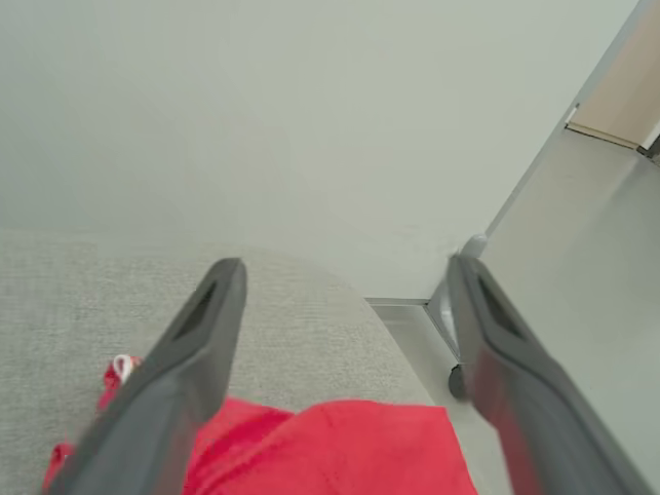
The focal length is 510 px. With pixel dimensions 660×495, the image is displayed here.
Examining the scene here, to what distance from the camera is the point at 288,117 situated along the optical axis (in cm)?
63.2

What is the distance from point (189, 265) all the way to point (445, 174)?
1.763ft

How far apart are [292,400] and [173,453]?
0.755 feet

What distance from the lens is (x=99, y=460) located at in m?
0.066

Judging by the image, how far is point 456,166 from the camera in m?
0.794

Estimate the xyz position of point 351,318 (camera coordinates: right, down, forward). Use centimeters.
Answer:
(1.6, 5.4, 38.8)

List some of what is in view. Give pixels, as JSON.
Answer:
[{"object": "caster leg", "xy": [457, 378]}]

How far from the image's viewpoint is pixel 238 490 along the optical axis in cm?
21.3

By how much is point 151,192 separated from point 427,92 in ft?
1.270

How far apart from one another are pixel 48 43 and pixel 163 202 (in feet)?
0.733

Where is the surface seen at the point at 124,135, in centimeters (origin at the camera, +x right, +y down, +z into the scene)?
(-23.4, -12.8, 57.2)

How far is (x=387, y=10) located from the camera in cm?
58.7

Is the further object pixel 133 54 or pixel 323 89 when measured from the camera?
pixel 323 89

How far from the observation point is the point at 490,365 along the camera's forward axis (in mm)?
81

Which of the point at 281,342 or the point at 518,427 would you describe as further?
the point at 281,342

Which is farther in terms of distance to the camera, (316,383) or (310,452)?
(316,383)

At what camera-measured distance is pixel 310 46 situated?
582 mm

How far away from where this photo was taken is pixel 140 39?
1.680 ft
